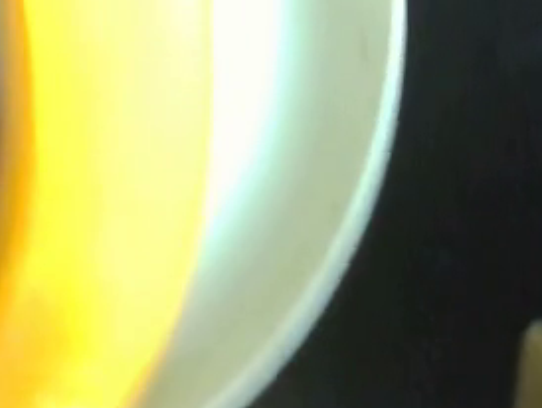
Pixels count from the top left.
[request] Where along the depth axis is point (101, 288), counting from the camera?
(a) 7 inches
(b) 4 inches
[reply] a
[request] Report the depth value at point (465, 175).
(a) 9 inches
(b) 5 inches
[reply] a
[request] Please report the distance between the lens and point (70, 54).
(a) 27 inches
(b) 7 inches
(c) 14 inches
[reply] b
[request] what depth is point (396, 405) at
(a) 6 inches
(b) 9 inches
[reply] b
